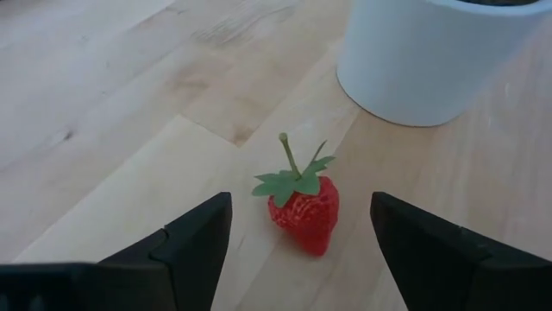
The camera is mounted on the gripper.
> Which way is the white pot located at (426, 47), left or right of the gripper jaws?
right
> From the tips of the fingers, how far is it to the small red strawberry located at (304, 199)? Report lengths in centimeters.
0.5
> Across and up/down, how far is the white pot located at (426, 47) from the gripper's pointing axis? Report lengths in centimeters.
6.3 to the right, 6.0 up
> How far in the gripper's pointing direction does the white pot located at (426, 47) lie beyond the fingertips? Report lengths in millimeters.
52
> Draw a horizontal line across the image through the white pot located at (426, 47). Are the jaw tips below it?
yes
